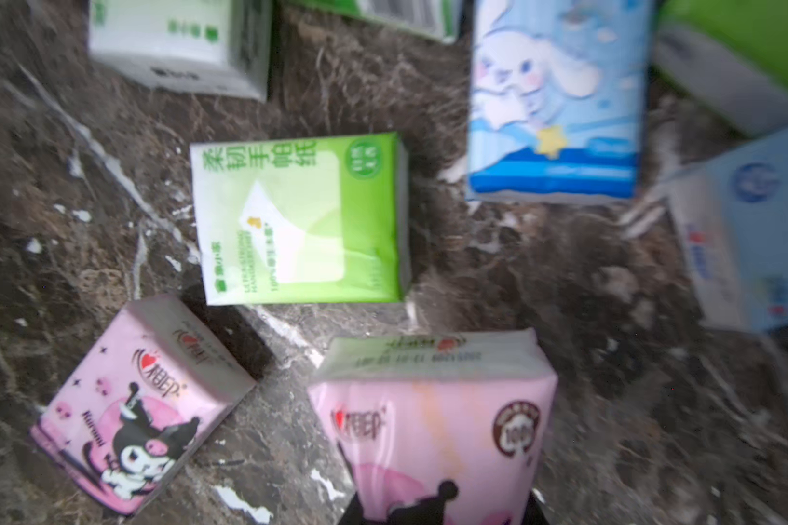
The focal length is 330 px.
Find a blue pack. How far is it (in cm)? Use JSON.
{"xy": [557, 100], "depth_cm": 9.7}
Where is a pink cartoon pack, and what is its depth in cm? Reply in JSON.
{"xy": [130, 405], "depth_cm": 12.4}
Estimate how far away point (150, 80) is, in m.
0.126
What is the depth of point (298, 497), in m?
0.153
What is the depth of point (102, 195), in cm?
14.7
